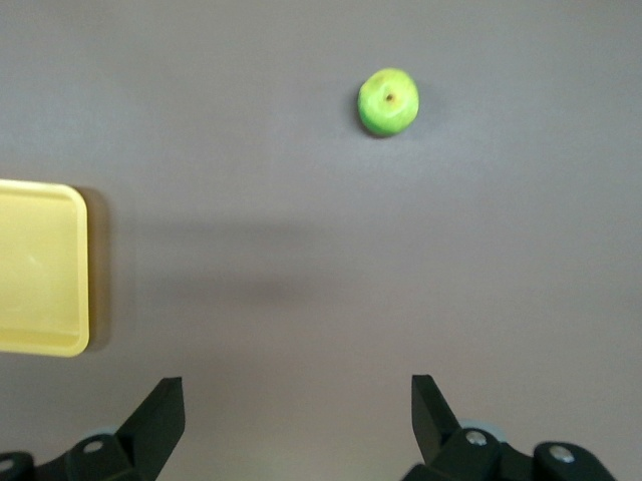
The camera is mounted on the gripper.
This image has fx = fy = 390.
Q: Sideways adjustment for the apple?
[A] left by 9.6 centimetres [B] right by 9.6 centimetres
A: B
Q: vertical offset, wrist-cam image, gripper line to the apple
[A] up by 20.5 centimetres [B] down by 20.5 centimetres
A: A
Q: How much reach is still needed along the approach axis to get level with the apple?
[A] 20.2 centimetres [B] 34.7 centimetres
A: B
